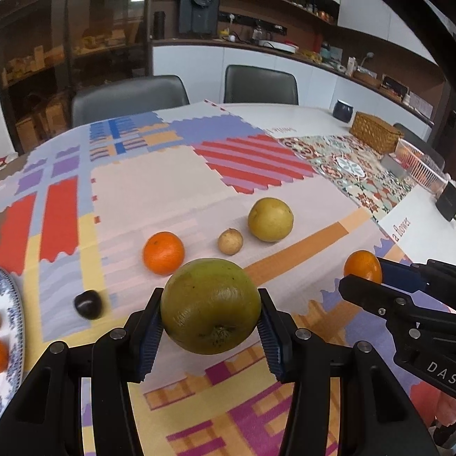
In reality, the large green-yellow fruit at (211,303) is 5cm wide.
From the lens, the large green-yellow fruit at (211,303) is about 9cm away.
